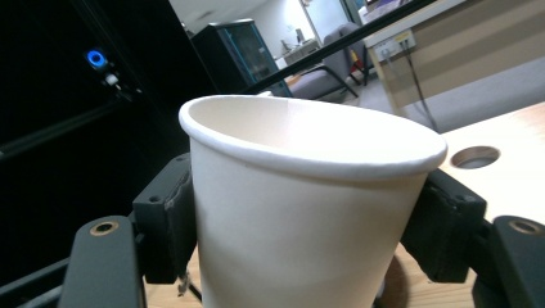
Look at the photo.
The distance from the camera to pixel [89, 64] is 128cm.
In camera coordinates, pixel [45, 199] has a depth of 101cm.
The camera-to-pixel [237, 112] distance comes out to 11cm.
